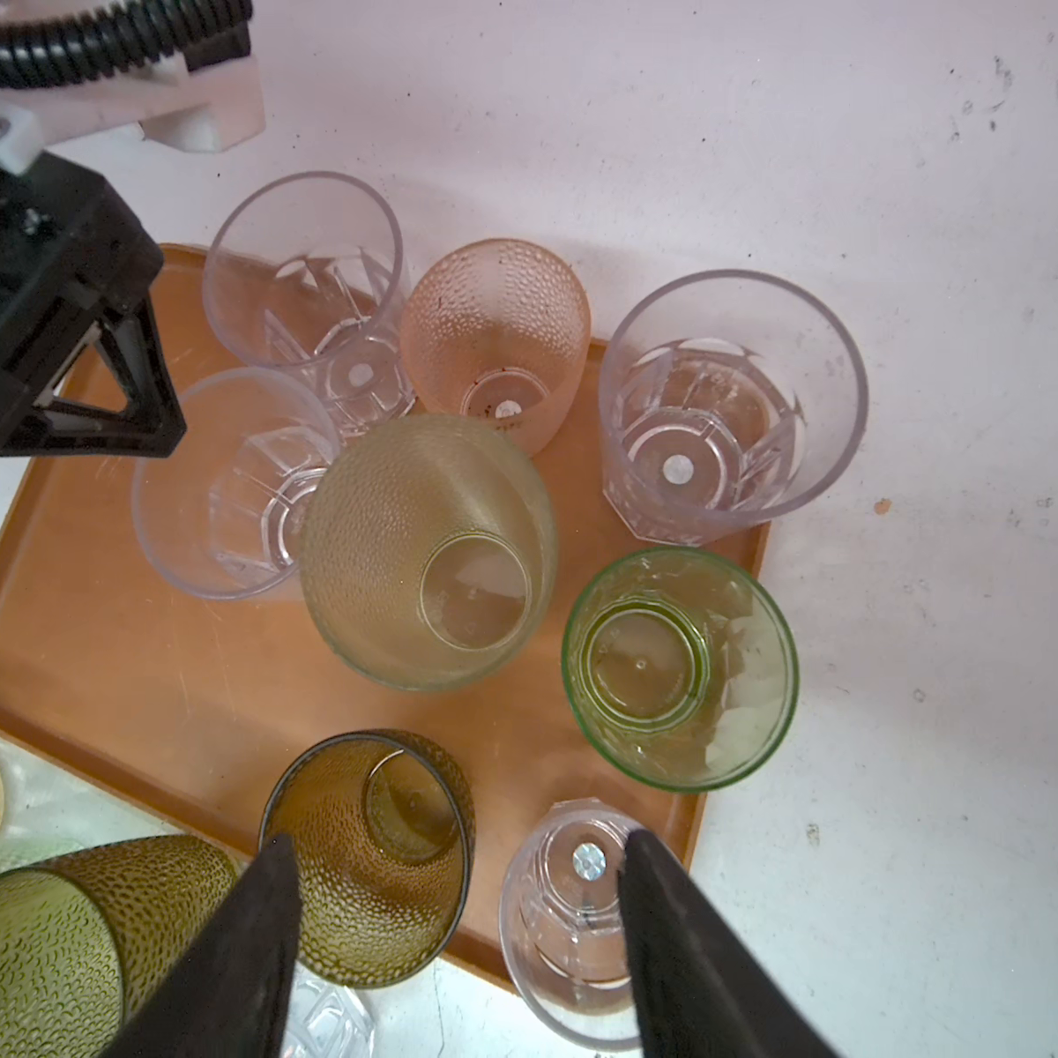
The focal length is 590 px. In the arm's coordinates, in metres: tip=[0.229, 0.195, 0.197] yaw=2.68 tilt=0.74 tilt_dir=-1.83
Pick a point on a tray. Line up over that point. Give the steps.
Tray: at (169, 692)
Where the gripper would land: (515, 750)
Offset right in the image ≈ -0.174 m
Offset up in the image ≈ 0.024 m
Image right, in the arm's axes = (cos(yaw), sin(yaw)) = (cos(2.68), sin(2.68)) = (-0.895, 0.445)
Image up, in the arm's axes = (-sin(yaw), cos(yaw)) = (-0.445, -0.895)
Move = offset right × image right + offset up × image up = -0.174 × (-0.895, 0.445) + 0.024 × (-0.445, -0.895) = (0.145, -0.099) m
Goal = tip + move = (0.229, 0.195) + (0.145, -0.099) = (0.374, 0.096) m
Length of the move = √(0.145² + (-0.099)²) = 0.176 m
Lined up already (within 0.02 m)? 0.176 ≥ 0.02, so no
